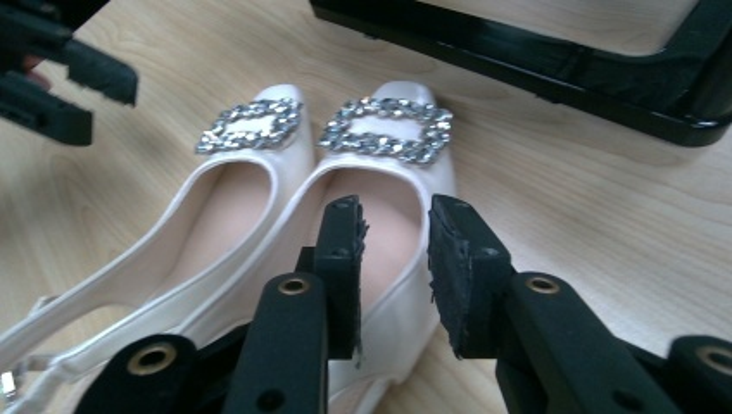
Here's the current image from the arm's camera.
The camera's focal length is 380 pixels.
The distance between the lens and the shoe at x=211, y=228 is 21.8 cm.
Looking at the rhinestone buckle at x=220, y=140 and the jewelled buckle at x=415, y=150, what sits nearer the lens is the jewelled buckle.
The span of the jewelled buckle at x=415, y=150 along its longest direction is 5.6 cm.
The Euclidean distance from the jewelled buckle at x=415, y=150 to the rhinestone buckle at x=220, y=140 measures 10.5 cm.
